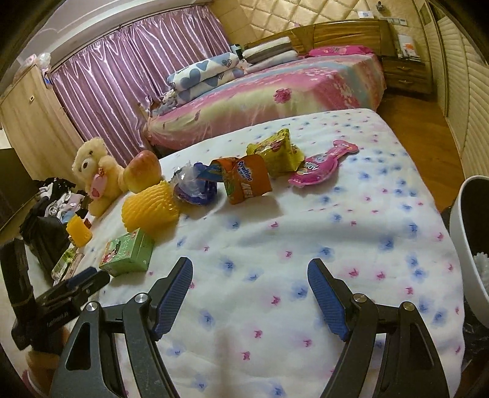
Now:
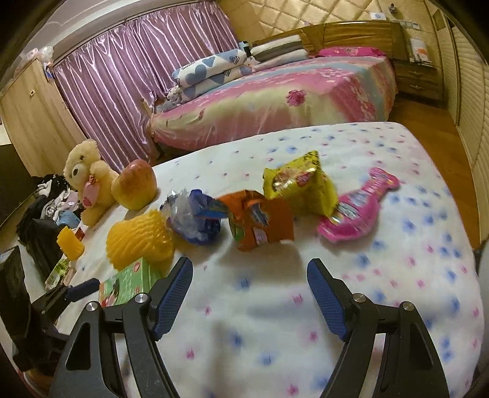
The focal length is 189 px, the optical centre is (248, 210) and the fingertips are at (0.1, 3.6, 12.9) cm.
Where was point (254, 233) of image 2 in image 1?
[242, 188]
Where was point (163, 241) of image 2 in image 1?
[170, 208]
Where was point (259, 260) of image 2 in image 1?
[247, 207]
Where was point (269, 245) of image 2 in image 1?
[254, 197]
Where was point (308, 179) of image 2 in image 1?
[280, 145]
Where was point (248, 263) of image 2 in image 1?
[238, 210]
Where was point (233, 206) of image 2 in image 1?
[225, 164]
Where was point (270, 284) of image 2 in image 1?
[254, 221]
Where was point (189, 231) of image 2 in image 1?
[193, 192]
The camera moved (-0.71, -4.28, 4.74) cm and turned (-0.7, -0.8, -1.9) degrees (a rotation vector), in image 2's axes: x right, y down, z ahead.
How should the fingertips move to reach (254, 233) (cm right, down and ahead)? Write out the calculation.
Same point in image 1: (242, 188)
Lens distortion: small
With the camera's turn undone = (242, 188) rotated by (0.7, 0.8, 1.9) degrees = (245, 186)
Disparity in y = 186 − 233 = -47 px
Pixels from centre = 186 − 210 = -24 px
Depth = (focal length × move down − pixels from centre × move ahead) / disparity = (189 × (-4.28) − (-24) × 4.74) / (-47) = (-808.92 − (-113.76)) / (-47) = -695.16 / (-47) = 14.8 cm
Right of the camera = (x − centre x) × depth / focal length = (254 − 248) × 14.8 / 189 = 0.5 cm
Down from the camera = (y − centre y) × depth / focal length = (233 − 210) × 14.8 / 189 = 1.8 cm
Offset = (right, down, depth) − fingertips = (0.5, 1.8, 14.8) − (0.1, 3.6, 12.9) = (0.4, -1.8, 1.9) cm
Between the fingers? no
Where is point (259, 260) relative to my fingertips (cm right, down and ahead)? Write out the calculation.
Same point in image 1: (247, 207)
Lens distortion: small
With the camera's turn undone = (247, 207) rotated by (0.7, 0.8, 1.9) degrees = (250, 205)
Disparity in y = 205 − 260 = -55 px
Pixels from centre = 205 − 210 = -5 px
Depth = (focal length × move down − pixels from centre × move ahead) / disparity = (189 × (-4.28) − (-5) × 4.74) / (-55) = (-808.92 − (-23.7)) / (-55) = -785.22 / (-55) = 14.3 cm
Right of the camera = (x − centre x) × depth / focal length = (259 − 248) × 14.3 / 189 = 0.8 cm
Down from the camera = (y − centre y) × depth / focal length = (260 − 210) × 14.3 / 189 = 3.8 cm
Offset = (right, down, depth) − fingertips = (0.8, 3.8, 14.3) − (0.1, 3.6, 12.9) = (0.7, 0.2, 1.4) cm
Between the fingers? maybe
